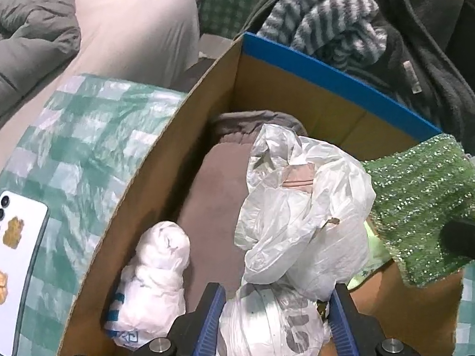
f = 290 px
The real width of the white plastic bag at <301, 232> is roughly 5 cm.
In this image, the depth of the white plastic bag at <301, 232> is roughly 10 cm.
